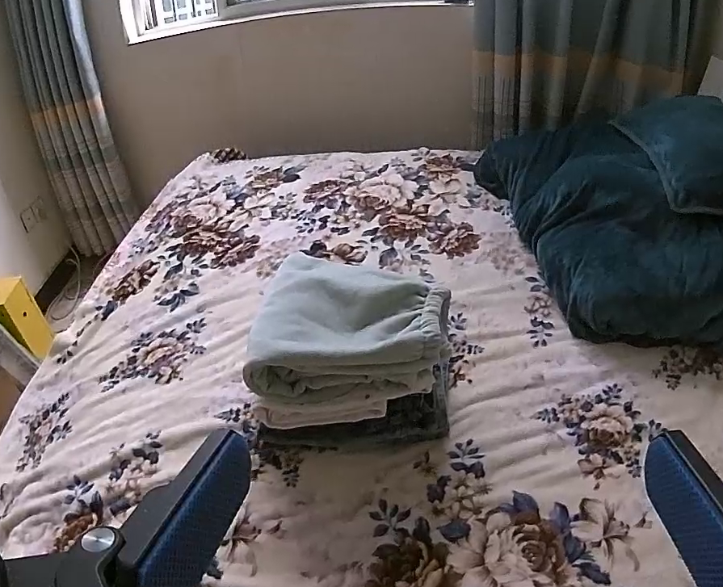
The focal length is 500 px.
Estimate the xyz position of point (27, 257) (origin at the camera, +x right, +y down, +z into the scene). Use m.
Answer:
(-1.533, -0.159, 1.867)

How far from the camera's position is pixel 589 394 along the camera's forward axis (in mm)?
814

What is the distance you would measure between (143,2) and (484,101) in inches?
57.07

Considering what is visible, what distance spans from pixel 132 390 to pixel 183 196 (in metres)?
0.792

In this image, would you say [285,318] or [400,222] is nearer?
[285,318]

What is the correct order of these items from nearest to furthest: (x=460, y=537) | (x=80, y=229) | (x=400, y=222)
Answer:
(x=460, y=537) → (x=400, y=222) → (x=80, y=229)

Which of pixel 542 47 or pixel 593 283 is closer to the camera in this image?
pixel 593 283

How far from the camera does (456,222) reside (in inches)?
48.98

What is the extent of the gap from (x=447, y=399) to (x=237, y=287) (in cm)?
56.7

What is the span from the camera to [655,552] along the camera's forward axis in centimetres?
57.1

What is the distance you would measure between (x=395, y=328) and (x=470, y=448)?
25.9 centimetres

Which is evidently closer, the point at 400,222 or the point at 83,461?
the point at 83,461

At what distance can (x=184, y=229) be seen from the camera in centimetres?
137.4

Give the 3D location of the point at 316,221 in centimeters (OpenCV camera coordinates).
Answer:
(-12.3, -19.1, 131.2)

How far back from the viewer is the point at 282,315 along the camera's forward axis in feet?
2.288

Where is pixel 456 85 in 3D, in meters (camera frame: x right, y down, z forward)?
(0.322, -0.746, 1.638)

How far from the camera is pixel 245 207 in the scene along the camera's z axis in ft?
4.640

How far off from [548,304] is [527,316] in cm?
6.5

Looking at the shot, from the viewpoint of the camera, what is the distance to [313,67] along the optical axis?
1669mm

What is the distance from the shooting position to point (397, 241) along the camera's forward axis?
121.3cm

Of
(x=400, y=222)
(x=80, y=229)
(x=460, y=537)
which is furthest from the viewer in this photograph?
(x=80, y=229)

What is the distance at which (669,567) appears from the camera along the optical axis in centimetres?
54.6

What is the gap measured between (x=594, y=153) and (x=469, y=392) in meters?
0.704
